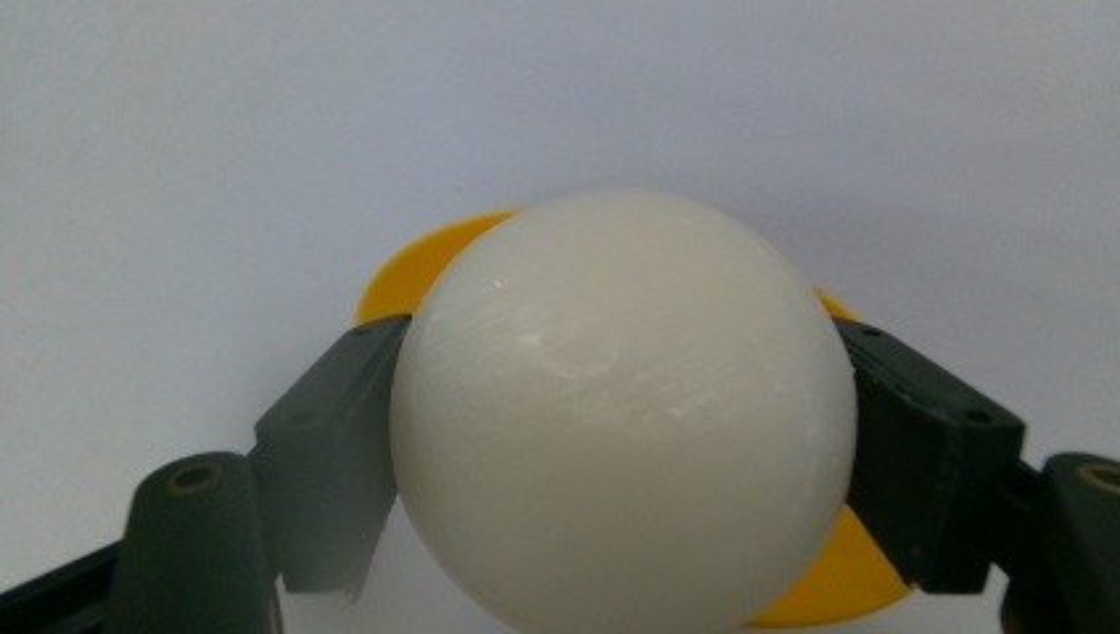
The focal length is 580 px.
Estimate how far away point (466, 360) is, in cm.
7.1
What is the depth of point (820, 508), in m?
0.07
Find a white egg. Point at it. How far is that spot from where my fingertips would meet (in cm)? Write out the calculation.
Where the fingertips would meet: pixel (604, 350), depth: about 11.2 cm
White egg: pixel (624, 389), depth: about 6.6 cm
Ahead = object depth - fingertip depth = 6.6 - 11.2 = -4.6 cm
Right of the fingertips: about -0.1 cm
Down from the fingertips: about 0.2 cm
Straight-line distance = sqrt(ahead^2 + right^2 + down^2) = sqrt((-4.6)^2 + (-0.1)^2 + 0.2^2) = 4.6 cm
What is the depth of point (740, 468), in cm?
6.5
